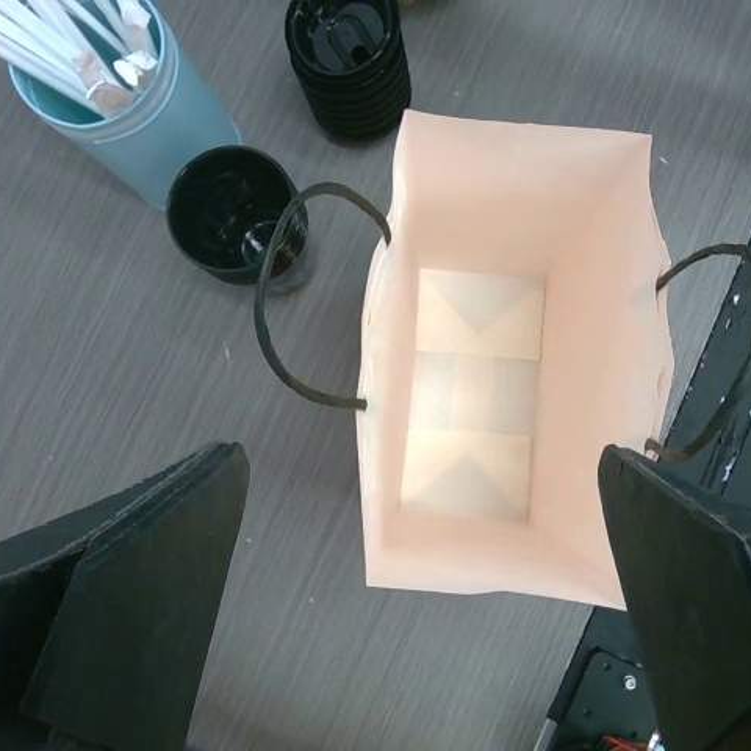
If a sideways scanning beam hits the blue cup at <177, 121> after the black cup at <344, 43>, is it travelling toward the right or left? Left
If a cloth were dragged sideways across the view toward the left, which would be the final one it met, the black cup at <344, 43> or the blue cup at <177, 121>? The blue cup
